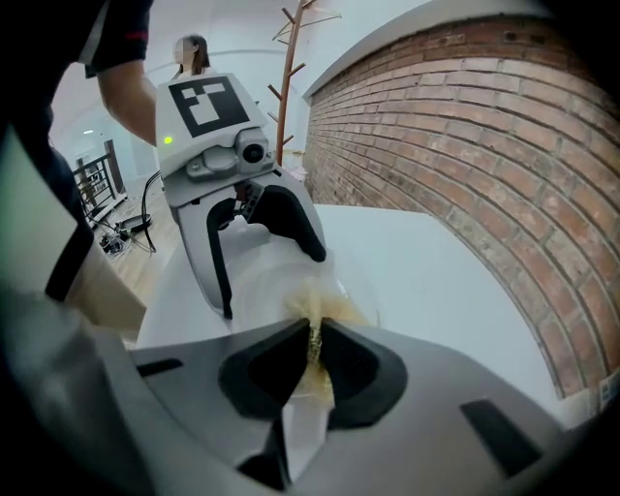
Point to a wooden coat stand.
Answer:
[291,58]

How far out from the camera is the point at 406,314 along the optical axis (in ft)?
0.470

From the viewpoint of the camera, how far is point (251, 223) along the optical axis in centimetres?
20.8

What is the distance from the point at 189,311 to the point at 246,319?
0.213ft

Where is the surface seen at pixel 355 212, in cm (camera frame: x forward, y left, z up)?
(30.8, -8.9, 7.4)

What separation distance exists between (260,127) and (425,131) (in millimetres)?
567

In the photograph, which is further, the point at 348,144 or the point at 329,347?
the point at 348,144

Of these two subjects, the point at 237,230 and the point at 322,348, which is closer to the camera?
the point at 322,348

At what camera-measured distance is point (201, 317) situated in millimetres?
113

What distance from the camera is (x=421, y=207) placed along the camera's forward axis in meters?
0.423

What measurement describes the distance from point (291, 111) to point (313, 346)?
2761 millimetres

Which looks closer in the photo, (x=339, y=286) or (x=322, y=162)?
(x=339, y=286)

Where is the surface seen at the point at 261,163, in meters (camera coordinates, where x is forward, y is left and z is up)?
(0.117, 0.048, 0.075)

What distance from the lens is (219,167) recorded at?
3.68 inches

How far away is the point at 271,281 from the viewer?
150mm

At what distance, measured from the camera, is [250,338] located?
67 mm

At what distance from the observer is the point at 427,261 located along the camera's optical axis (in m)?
0.222

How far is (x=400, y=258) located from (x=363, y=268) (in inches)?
3.14
